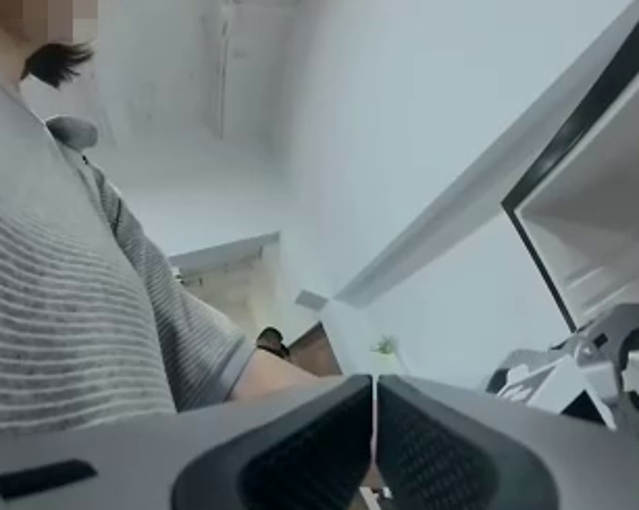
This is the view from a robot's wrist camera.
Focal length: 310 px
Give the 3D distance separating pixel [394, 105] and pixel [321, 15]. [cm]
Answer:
84.2 centimetres.
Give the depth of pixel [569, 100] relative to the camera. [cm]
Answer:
64.2 centimetres.
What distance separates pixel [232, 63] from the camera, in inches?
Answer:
78.4 inches.
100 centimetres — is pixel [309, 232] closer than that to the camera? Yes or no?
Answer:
No.
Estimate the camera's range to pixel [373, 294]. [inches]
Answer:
79.4 inches.
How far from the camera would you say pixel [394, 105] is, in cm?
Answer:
116.5 centimetres.
